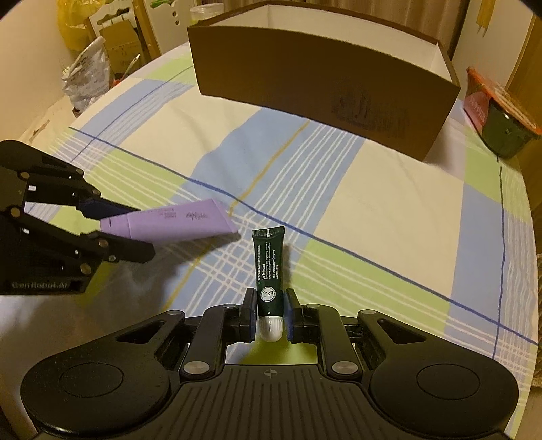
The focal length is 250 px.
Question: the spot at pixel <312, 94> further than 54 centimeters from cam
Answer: No.

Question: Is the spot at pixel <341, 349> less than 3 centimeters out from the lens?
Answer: No.

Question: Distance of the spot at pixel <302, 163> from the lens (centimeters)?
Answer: 26.2 centimeters.

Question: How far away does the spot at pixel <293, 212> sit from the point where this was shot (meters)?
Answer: 0.231 meters.

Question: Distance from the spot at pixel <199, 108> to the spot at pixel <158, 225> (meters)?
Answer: 0.229 meters.

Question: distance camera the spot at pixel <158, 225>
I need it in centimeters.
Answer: 17.3 centimeters.

